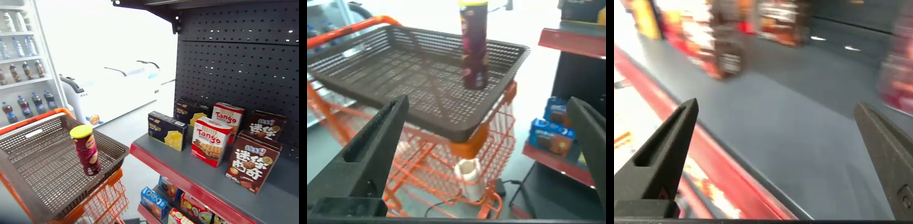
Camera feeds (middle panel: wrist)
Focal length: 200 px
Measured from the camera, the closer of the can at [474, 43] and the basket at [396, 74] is the can.
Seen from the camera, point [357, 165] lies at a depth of 7.9 centimetres.
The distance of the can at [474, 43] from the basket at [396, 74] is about 29.0 centimetres.
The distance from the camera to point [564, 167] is 65.2 centimetres.
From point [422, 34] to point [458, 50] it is 14.1 centimetres.
